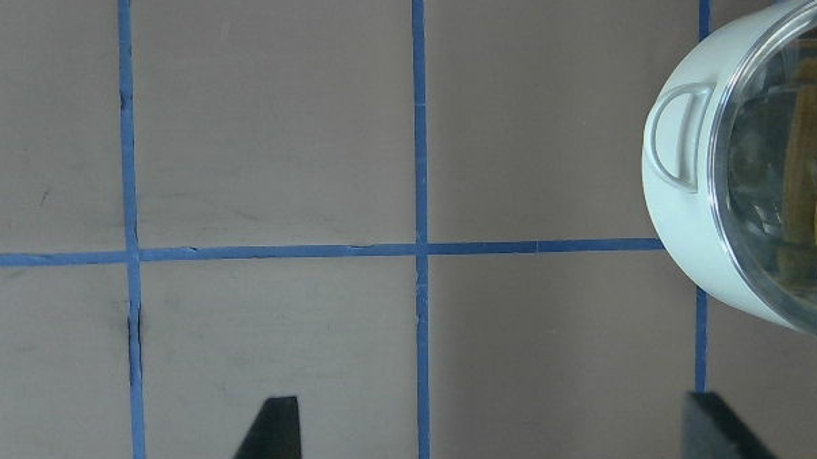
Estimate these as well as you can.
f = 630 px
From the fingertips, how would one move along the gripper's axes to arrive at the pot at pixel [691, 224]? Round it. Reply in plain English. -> 0.16 m right, 0.00 m up and 0.27 m forward, gripper frame.
